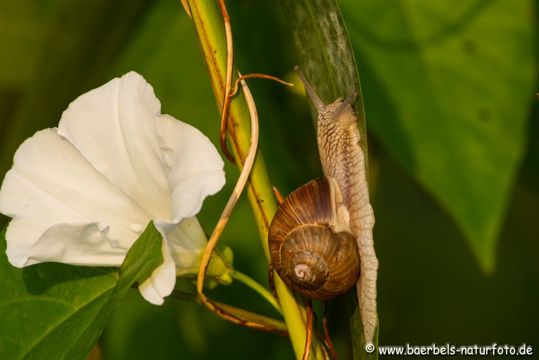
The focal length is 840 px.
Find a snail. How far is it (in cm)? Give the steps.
Position in the image: (330, 220)
Opposite edges: (298, 68), (367, 340)
Apparent size = √((367 − 298)² + (340 − 68)²) = 281 px
True size ≈ 8.2 cm
Depth = focal length × true size ÷ apparent size = 840 × 8.2 ÷ 281 = 24.5 cm
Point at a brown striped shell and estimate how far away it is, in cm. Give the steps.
Position in the image: (313, 243)
Opposite edges: (300, 187), (325, 298)
Apparent size = √((325 − 300)² + (298 − 187)²) = 114 px
True size ≈ 3.3 cm
Depth = focal length × true size ÷ apparent size = 840 × 3.3 ÷ 114 = 24.3 cm
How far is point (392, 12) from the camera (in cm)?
32.5
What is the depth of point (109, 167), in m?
0.23
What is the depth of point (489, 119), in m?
0.32
